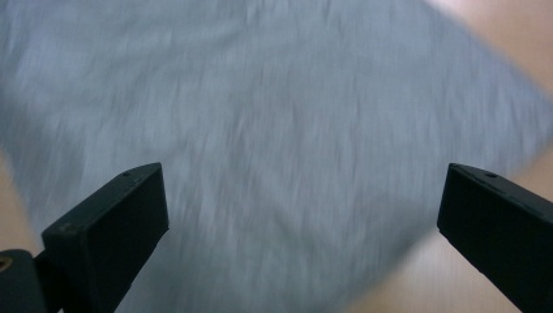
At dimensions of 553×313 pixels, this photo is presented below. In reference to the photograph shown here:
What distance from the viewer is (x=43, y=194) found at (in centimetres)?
14.8

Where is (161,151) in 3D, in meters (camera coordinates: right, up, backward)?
(-0.065, 0.002, -0.159)

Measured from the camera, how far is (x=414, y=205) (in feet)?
0.479

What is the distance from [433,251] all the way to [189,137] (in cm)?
14.1

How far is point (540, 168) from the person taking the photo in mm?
148

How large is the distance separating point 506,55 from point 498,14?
0.106 ft

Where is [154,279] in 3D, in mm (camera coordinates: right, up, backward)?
(-58, -59, -135)

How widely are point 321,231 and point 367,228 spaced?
23 mm

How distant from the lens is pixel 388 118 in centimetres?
16.3

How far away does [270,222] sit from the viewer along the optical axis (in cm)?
14.4

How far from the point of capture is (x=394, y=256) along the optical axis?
5.44 inches

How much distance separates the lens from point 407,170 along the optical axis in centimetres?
15.2

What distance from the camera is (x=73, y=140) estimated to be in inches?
6.27

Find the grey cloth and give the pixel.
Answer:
[281, 142]
